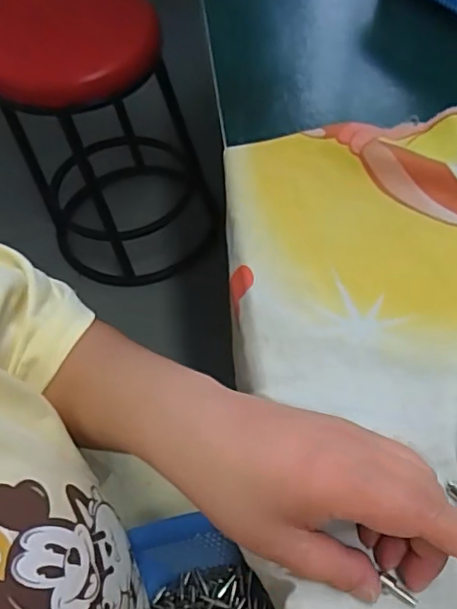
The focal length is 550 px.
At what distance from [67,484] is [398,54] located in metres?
0.505

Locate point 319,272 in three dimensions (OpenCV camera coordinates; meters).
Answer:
(0.060, -0.018, 0.347)

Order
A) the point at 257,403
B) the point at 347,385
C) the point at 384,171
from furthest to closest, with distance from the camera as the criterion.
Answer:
the point at 384,171
the point at 347,385
the point at 257,403

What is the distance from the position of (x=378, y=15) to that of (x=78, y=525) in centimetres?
52.2

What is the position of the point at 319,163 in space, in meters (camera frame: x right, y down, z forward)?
(0.068, -0.096, 0.399)

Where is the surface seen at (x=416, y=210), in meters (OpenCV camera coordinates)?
(0.130, -0.062, 0.367)

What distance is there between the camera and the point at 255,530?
0.712 feet

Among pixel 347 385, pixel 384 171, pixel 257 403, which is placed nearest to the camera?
pixel 257 403

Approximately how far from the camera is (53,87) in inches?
40.81

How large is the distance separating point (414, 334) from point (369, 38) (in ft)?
1.258

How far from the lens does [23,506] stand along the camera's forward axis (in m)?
0.236

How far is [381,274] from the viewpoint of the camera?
13.42 inches

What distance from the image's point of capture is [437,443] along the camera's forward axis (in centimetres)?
26.3

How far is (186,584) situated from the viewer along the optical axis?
403 mm

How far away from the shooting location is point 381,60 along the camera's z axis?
0.573 meters

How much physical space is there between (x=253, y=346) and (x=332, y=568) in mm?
138

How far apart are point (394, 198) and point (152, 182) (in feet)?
4.174

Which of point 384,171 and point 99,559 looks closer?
point 99,559

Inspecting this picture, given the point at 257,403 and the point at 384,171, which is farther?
the point at 384,171

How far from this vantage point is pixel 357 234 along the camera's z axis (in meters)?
0.362

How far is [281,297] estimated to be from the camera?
337 mm

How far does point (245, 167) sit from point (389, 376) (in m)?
0.193
